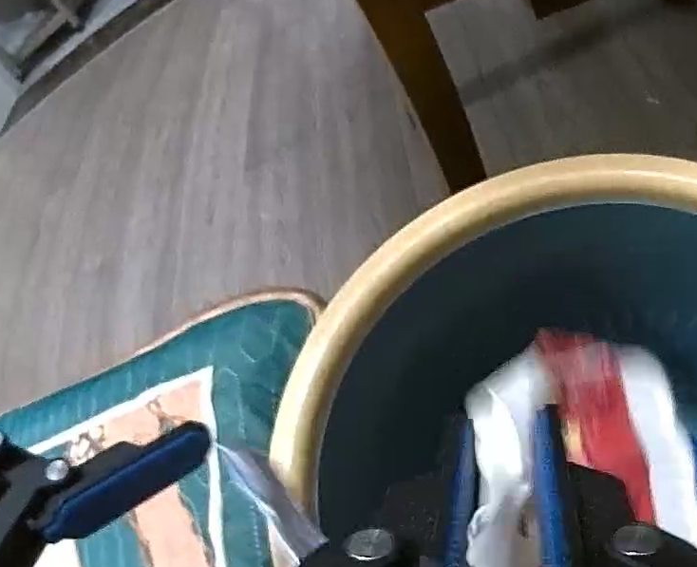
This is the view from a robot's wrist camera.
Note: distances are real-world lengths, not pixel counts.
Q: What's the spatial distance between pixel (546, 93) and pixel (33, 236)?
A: 104.9 cm.
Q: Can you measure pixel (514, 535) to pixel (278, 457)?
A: 13.8 cm.
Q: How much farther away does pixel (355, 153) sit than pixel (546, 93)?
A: 10.0 cm.
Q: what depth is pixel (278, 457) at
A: 24.3 cm.
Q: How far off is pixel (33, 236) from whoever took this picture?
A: 112.9 cm.
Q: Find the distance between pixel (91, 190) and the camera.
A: 107.5 cm.
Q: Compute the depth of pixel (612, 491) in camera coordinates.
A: 8.5 cm.
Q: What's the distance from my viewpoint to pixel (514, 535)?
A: 12.3 cm.
